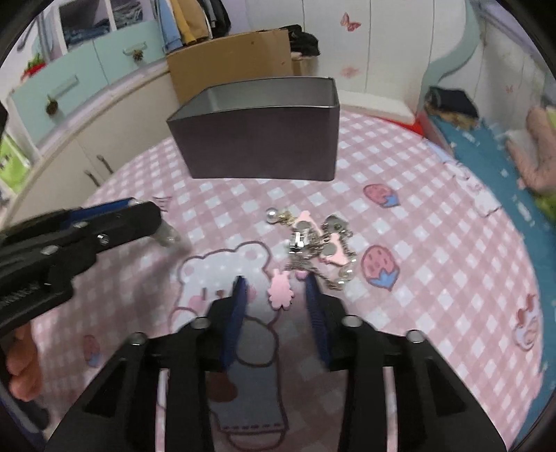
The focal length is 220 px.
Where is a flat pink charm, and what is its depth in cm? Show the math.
Position in the image: (280, 290)
Opposite edges: (267, 289), (292, 289)
Apparent size = 292 - 267 = 25 px
Actual size ~ 1.5 cm
Depth = focal length * actual size / apparent size = 220 * 1.5 / 25 = 13.2 cm
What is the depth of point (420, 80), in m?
0.886
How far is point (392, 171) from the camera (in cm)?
18.1
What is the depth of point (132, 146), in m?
0.653
